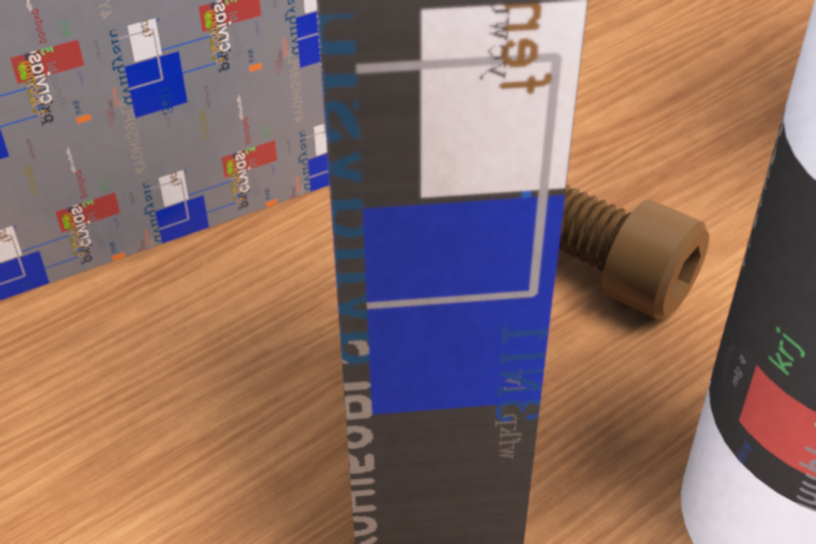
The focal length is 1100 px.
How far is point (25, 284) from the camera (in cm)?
33.3
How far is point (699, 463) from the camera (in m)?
0.26
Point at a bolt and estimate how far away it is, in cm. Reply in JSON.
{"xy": [636, 249], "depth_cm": 30.8}
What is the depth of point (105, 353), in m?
0.32
